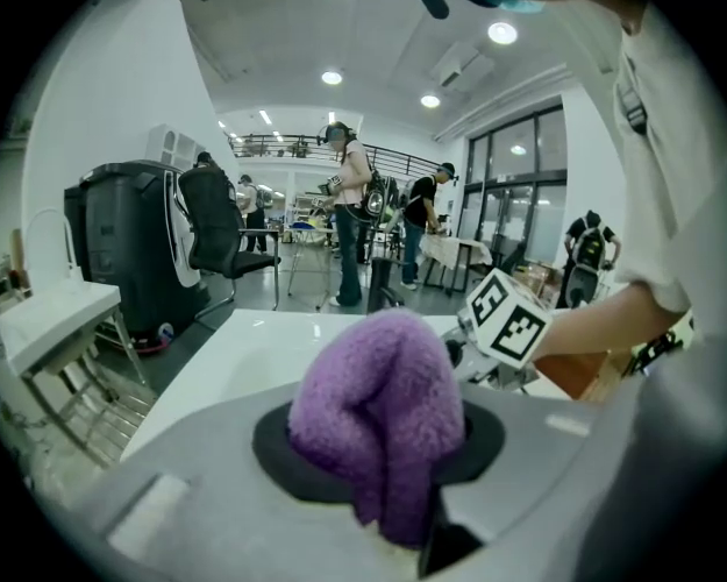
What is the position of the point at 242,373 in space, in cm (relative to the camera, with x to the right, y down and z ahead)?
(-21.0, 14.3, 25.8)

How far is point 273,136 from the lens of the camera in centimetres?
433.8

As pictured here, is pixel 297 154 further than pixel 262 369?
Yes

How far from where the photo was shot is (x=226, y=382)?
23.0 centimetres

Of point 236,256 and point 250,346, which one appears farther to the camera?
point 236,256

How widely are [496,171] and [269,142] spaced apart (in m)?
7.265

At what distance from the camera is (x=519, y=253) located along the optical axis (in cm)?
308.5

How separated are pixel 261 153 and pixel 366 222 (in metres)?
6.095

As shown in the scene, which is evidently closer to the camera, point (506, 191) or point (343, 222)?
point (343, 222)

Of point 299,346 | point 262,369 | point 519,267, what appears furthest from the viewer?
point 519,267

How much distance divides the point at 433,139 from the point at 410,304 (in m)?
6.735

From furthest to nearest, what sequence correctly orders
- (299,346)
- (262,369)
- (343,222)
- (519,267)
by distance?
(519,267), (343,222), (299,346), (262,369)

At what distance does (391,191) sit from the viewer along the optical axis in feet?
4.386

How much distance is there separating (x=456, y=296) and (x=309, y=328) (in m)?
2.535

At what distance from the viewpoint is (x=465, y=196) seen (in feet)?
16.440

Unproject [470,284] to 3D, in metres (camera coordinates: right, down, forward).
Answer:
(2.162, -0.120, 3.208)

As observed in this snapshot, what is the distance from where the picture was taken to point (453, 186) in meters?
5.015

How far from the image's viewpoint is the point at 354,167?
1157 mm

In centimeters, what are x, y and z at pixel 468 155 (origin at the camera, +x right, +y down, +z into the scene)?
(347.9, -454.8, 439.7)

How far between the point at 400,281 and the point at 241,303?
7.136ft

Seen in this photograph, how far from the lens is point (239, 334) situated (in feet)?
1.094

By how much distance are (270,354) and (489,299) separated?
35.8 centimetres

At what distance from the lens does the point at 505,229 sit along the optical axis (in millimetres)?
3753
